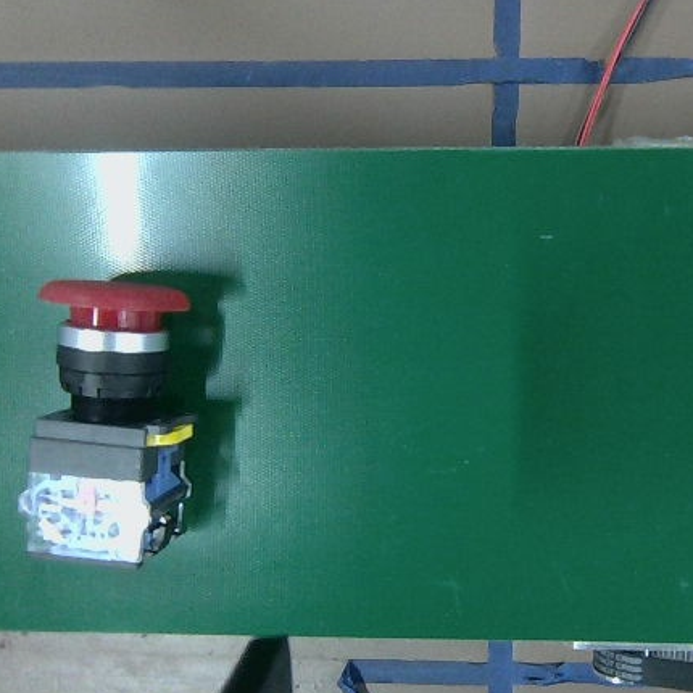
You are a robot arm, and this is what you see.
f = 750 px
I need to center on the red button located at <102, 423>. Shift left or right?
left

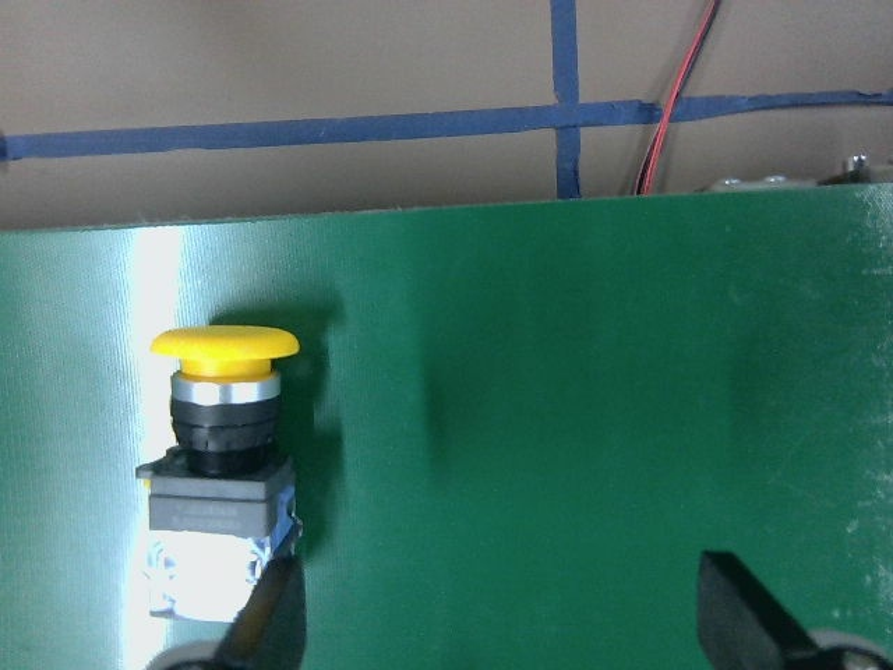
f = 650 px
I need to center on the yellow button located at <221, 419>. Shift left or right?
left

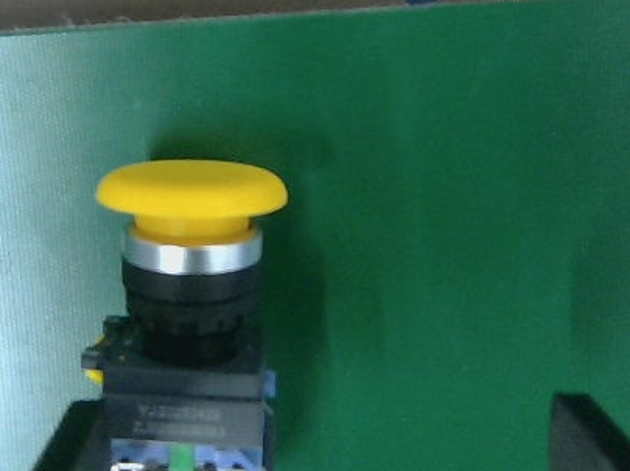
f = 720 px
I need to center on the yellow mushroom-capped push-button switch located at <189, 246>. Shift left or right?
left

